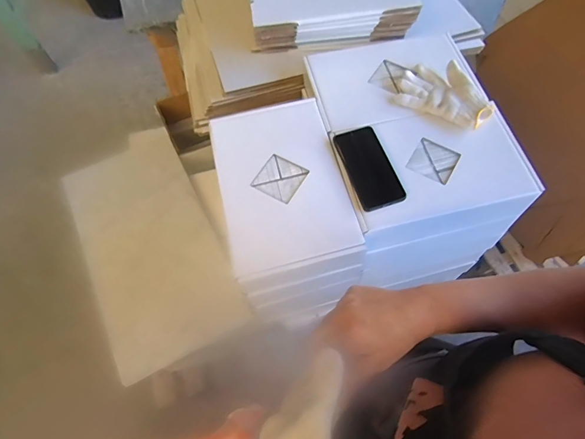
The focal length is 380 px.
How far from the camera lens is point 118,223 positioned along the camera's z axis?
1051mm

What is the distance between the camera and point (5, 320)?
1509 mm

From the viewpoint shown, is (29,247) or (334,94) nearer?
(334,94)

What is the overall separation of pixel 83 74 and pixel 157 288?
62.68 inches

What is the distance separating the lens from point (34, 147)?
6.118 feet

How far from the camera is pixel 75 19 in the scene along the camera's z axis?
2.286 meters

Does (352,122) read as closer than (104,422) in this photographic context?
Yes

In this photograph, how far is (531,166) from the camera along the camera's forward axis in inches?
26.91

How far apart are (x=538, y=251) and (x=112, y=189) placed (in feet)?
4.625

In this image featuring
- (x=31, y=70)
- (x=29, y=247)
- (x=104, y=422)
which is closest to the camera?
(x=104, y=422)

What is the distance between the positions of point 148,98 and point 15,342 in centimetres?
131.5

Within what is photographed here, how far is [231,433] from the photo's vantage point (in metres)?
0.709

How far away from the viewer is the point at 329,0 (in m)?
0.854

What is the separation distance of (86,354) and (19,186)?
2.698 feet

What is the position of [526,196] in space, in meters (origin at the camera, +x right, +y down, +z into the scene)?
(0.409, -0.041, 0.641)

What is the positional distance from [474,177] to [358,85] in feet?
0.976

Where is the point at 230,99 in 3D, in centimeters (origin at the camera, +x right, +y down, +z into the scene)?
(-14.0, -27.9, 90.5)

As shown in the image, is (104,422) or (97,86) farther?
(97,86)

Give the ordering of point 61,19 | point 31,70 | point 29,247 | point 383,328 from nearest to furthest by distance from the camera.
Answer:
1. point 383,328
2. point 29,247
3. point 31,70
4. point 61,19

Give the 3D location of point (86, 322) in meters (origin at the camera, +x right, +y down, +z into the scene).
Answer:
(-0.738, 0.372, 1.458)

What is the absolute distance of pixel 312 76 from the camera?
0.805 metres

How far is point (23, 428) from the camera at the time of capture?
1385 millimetres

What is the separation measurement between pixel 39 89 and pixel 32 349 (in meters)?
1.246
